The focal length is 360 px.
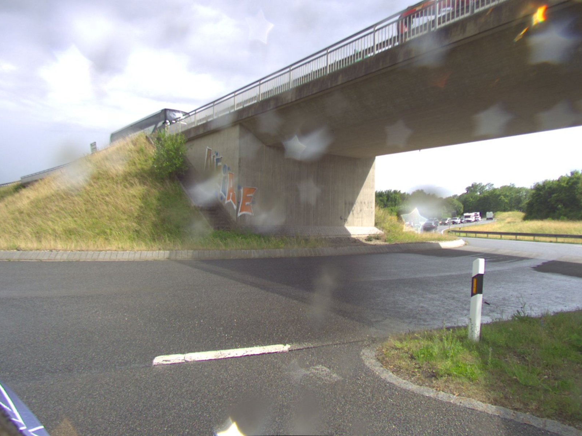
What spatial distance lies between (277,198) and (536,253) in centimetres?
1277

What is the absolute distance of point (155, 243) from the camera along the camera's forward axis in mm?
13436

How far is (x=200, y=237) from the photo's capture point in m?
16.0

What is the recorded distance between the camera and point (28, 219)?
54.9 ft

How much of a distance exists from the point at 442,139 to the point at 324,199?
749cm

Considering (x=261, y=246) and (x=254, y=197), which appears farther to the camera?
(x=254, y=197)

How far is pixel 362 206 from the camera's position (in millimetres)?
24723

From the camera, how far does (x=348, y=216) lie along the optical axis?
2380cm

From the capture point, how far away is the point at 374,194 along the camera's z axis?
1006 inches

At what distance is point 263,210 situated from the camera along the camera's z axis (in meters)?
19.4

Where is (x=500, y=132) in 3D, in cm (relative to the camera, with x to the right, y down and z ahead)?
(987, -390, 1698)

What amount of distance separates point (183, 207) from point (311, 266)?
970 centimetres

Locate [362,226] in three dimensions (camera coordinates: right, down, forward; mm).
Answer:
(4900, 537, 24782)

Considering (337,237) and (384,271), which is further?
(337,237)

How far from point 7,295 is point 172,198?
12058mm

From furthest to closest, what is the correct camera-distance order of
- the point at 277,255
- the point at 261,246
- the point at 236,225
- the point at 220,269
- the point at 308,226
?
the point at 308,226
the point at 236,225
the point at 261,246
the point at 277,255
the point at 220,269

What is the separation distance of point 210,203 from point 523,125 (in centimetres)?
1514

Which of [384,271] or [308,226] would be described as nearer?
[384,271]

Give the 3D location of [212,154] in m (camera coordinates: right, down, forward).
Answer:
(-4.36, -3.43, 20.33)

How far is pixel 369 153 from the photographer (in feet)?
73.3

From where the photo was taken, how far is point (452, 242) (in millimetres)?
19453

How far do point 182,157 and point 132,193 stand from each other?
10.2 ft

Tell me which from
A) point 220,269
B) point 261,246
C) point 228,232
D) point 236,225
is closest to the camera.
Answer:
point 220,269
